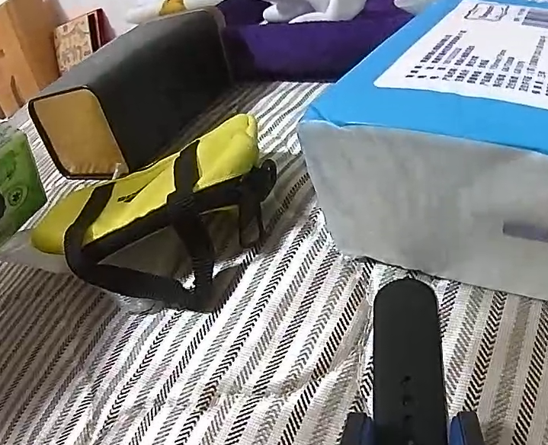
range to the black strap at (410,438)	10.8 cm
depth at the spot at (96,14)	90.5 cm
the spot at (147,156) z distance from camera	27.5 cm
closest to lens, the blue tissue pack at (479,133) or the spot at (154,267)	the blue tissue pack at (479,133)
the spot at (287,241) z distance from camera	18.6 cm
